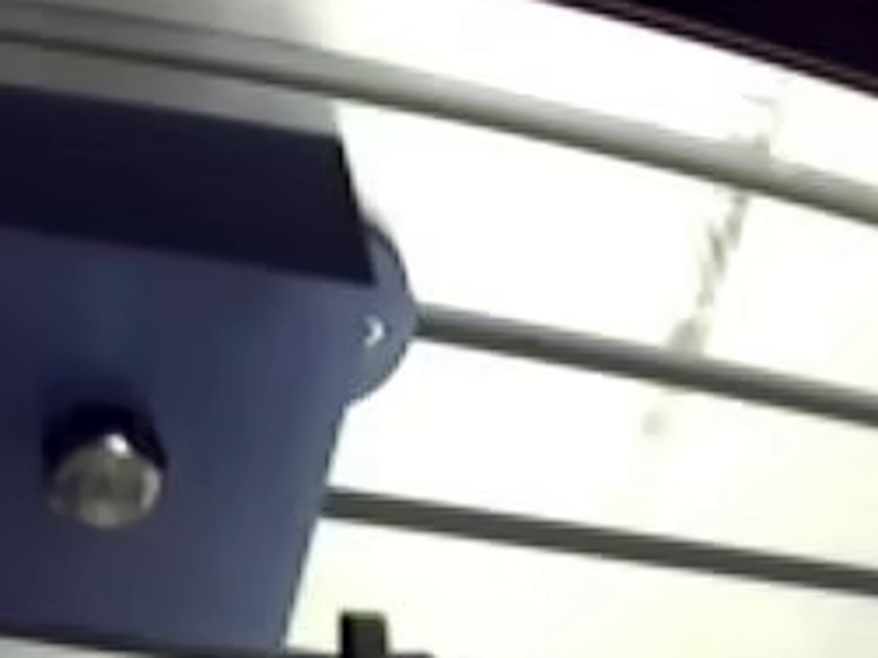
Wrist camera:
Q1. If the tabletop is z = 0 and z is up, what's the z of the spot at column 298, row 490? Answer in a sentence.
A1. It's 7.1 centimeters up.

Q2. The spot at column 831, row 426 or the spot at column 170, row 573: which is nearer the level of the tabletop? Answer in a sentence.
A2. The spot at column 831, row 426 is lower.

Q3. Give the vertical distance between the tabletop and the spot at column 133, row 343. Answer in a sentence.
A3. Its height is 7.0 centimeters.

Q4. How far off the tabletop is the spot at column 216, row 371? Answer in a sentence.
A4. It's 7.0 centimeters up.

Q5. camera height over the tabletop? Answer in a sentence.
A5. It's 25.6 centimeters up.

